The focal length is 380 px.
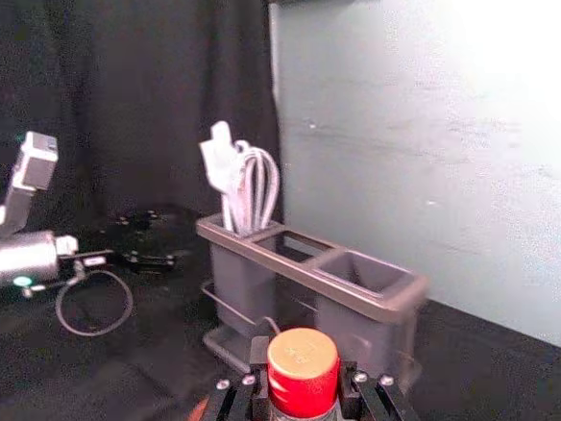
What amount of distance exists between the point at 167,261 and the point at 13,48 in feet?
1.829

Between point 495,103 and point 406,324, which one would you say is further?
point 495,103

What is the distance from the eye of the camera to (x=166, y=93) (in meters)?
0.887

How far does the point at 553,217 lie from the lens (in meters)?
0.673

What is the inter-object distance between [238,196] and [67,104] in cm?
58.8

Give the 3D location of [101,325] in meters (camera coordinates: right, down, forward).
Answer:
(-0.238, 0.152, 0.496)

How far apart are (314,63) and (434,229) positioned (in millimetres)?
476

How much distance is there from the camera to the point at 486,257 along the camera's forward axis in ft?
2.524

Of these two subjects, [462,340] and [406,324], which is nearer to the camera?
[406,324]

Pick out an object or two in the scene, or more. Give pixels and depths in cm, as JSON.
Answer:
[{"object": "cap", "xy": [304, 371], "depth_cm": 12.8}]

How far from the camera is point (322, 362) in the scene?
132 mm

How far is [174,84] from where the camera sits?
2.916 feet

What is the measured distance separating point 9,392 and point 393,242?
30.02 inches

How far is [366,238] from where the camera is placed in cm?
95.3

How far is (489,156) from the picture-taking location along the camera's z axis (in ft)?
2.345

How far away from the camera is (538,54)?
62.3 cm

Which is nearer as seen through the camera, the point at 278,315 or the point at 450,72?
the point at 278,315

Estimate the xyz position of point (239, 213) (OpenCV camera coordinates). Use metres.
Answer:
(-0.042, 0.003, 0.384)
